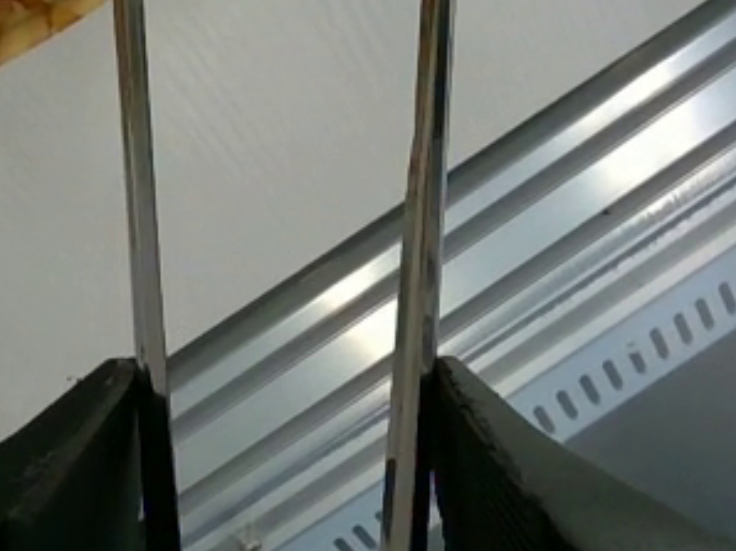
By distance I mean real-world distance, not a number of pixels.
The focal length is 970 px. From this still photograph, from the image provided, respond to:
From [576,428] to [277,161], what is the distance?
18.3 cm

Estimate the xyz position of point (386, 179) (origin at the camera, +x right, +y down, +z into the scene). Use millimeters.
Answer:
(6, -33, 333)

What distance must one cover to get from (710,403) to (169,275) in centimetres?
25.0

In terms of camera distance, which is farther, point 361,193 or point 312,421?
point 312,421

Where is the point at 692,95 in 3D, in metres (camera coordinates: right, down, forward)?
(0.116, -0.065, 0.356)

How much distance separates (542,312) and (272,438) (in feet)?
0.374

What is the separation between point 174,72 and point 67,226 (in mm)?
61

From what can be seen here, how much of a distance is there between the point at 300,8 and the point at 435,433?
18.7cm

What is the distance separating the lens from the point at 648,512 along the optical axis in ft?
0.301

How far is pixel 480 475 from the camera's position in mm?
110

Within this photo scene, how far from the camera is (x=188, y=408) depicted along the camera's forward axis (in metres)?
0.352

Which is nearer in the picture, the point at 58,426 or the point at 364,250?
the point at 58,426

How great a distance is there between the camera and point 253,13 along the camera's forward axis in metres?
0.290

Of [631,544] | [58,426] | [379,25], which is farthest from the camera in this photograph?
[379,25]

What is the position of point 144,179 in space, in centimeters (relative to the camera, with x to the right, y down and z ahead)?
(-7.1, -3.0, 30.0)

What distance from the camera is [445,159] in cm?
33.6

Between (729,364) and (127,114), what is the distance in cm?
28.0

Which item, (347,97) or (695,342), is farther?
(695,342)

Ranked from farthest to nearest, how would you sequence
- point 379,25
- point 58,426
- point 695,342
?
point 695,342, point 379,25, point 58,426

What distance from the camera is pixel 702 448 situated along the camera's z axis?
45.0 centimetres

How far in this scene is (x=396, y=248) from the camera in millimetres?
348

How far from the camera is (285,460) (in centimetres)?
37.5

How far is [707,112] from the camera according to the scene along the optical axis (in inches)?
14.24
